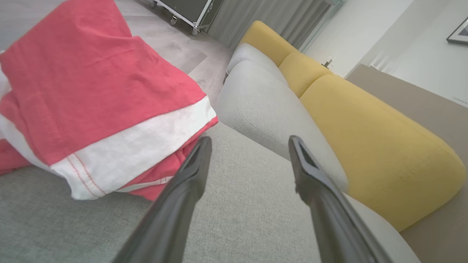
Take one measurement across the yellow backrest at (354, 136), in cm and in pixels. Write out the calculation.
Actual size: about 110.6 cm
Endpoints: (300, 97), (444, 203)
Apparent size = sqrt((444 - 300)^2 + (203 - 97)^2) = 179 px
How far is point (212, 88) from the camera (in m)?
1.564
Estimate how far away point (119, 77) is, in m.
0.161
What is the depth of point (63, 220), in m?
0.143
